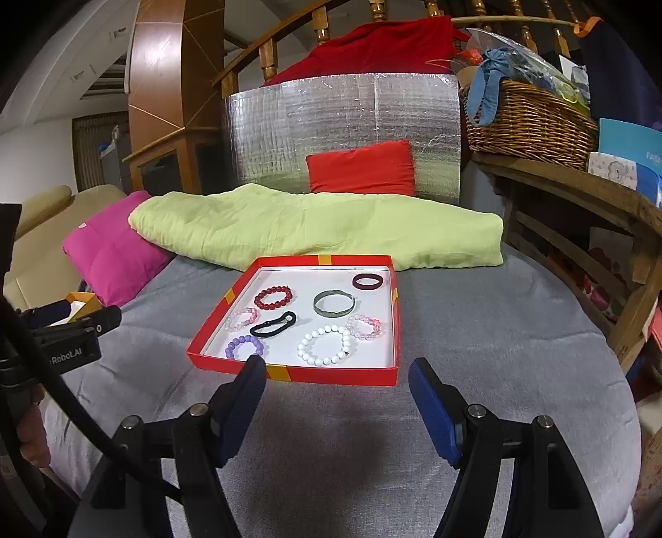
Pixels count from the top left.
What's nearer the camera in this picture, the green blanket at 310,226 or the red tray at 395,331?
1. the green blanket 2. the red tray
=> 2
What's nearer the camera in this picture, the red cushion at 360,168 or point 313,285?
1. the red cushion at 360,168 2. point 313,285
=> 2
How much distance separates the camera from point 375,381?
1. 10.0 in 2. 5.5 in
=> 1
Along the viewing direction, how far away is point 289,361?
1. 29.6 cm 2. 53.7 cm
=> 1
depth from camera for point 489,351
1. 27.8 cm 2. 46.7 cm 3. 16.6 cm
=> 1
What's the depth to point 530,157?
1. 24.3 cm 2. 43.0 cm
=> 2
